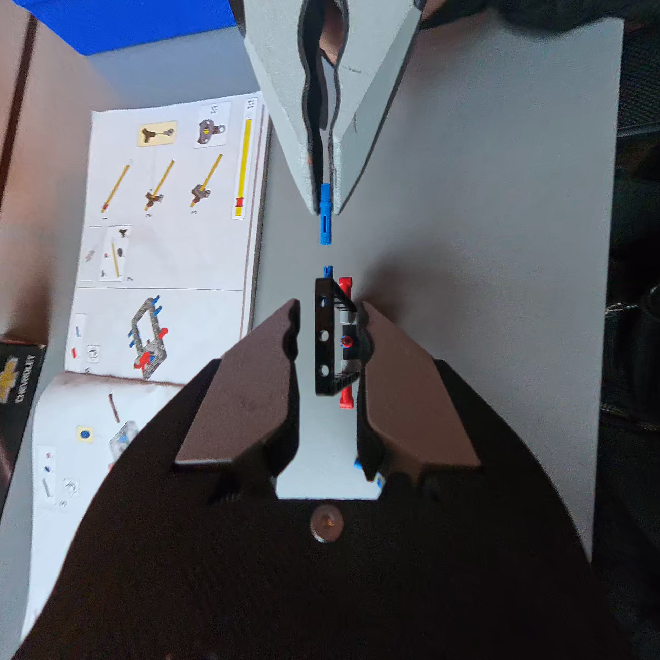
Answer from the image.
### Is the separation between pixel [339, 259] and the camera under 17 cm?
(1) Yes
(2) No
2

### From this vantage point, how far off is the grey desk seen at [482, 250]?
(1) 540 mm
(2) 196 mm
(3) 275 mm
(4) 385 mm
2

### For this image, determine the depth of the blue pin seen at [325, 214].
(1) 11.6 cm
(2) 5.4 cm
1

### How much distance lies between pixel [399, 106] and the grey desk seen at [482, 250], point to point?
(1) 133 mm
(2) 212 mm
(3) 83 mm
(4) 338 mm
1

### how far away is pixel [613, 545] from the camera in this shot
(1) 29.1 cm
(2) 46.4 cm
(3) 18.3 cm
3

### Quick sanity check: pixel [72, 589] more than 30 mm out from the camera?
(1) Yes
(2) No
1

